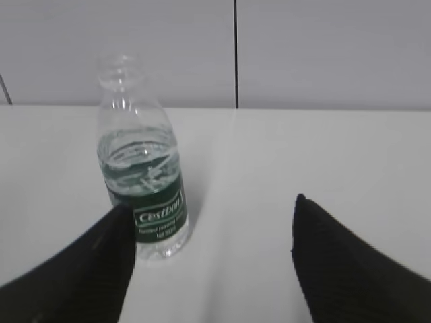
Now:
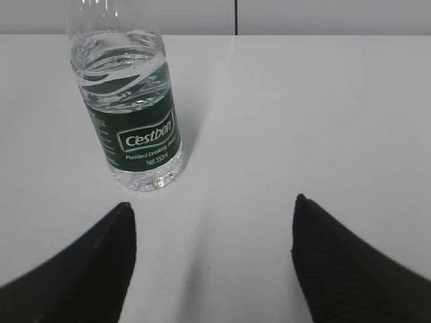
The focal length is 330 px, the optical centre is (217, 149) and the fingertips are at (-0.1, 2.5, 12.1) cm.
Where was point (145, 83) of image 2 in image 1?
[159, 169]
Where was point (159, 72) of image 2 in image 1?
[172, 159]
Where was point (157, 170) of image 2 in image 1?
[165, 242]
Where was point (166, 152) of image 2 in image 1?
[174, 225]
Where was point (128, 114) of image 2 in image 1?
[143, 195]
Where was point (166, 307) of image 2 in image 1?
out of view
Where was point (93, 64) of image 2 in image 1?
[115, 154]
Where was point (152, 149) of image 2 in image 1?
[162, 223]
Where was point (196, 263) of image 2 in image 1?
out of view
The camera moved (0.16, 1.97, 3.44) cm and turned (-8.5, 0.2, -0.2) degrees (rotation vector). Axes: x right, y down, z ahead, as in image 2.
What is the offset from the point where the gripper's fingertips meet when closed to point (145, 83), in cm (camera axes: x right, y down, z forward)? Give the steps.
In image 1: (159, 169)
Lens distortion: small
With the camera's turn undone = (159, 169) rotated by (8.5, -0.2, 0.2) degrees = (158, 120)
Parallax in y = 120 - 83 = 37 px
Pixels from centre = 120 - 149 = -29 px
Depth = (focal length * move down - pixels from centre * move ahead) / parallax = (330 * 1.97 - (-29) * 3.44) / 37 = (650.1 - (-99.76)) / 37 = 749.86 / 37 = 20.3 cm
Right of the camera = (x - centre x) * depth / focal length = (145 - 217) * 20.3 / 330 = -4.4 cm
Down from the camera = (y - centre y) * depth / focal length = (83 - 149) * 20.3 / 330 = -4.1 cm
Offset = (right, down, depth) - fingertips = (-4.4, -4.1, 20.3) - (-0.1, 2.5, 12.1) = (-4.3, -6.6, 8.2) cm
If I closed now, would that point be between the fingertips? no
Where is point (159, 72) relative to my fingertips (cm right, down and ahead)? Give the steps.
In image 1: (172, 159)
Lens distortion: small
With the camera's turn undone = (172, 159) rotated by (8.5, -0.2, 0.2) degrees = (171, 110)
Parallax in y = 110 - 72 = 38 px
Pixels from centre = 110 - 149 = -39 px
Depth = (focal length * move down - pixels from centre * move ahead) / parallax = (330 * 1.97 - (-39) * 3.44) / 38 = (650.1 - (-134.16)) / 38 = 784.26 / 38 = 20.6 cm
Right of the camera = (x - centre x) * depth / focal length = (159 - 217) * 20.6 / 330 = -3.6 cm
Down from the camera = (y - centre y) * depth / focal length = (72 - 149) * 20.6 / 330 = -4.8 cm
Offset = (right, down, depth) - fingertips = (-3.6, -4.8, 20.6) - (-0.1, 2.5, 12.1) = (-3.5, -7.3, 8.5) cm
If I closed now, would that point be between the fingertips? no
